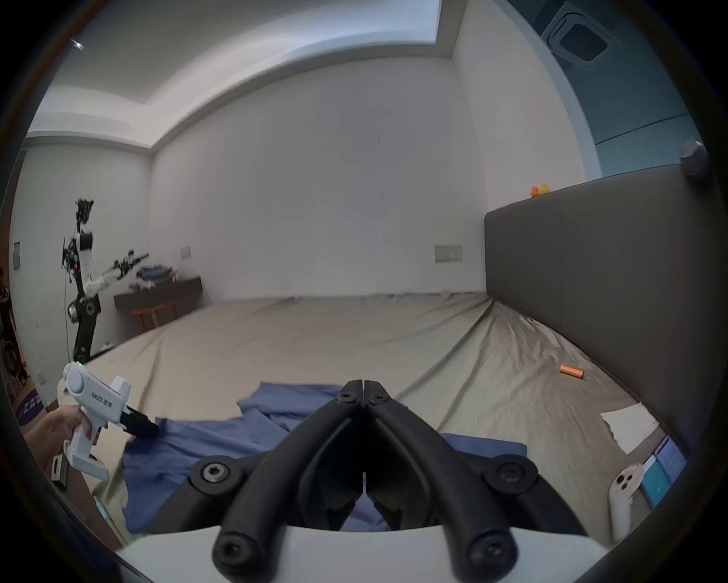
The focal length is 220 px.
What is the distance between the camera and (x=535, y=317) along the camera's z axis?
0.676m

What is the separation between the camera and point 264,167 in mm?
1312

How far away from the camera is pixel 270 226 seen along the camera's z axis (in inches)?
54.48

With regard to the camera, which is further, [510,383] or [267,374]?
[267,374]

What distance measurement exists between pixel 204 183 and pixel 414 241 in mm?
1840

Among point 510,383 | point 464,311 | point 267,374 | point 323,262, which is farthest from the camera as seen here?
point 323,262

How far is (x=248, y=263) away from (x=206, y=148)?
1.268 m

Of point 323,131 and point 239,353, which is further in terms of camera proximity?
point 323,131

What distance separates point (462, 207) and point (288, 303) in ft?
4.252

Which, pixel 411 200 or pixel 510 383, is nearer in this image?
pixel 510 383

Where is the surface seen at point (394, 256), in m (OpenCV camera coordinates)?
(0.189, -0.217, 1.308)

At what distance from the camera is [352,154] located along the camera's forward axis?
48.20 inches

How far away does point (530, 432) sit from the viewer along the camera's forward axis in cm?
27.2

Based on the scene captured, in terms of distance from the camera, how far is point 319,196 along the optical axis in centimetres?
130.2

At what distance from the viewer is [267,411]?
40.3cm

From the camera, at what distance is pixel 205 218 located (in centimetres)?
145.0

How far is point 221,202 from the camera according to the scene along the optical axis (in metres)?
1.405

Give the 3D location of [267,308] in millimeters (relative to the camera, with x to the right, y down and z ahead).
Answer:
(-622, 105, 1295)

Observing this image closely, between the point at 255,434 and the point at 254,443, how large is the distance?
0.077ft

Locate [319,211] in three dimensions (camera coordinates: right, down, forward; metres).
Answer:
(-0.293, -0.525, 1.320)

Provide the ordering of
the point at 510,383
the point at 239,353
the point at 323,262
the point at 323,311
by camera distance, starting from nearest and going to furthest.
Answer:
the point at 510,383
the point at 239,353
the point at 323,311
the point at 323,262

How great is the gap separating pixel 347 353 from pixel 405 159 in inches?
46.96

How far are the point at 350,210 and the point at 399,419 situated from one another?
1.345m
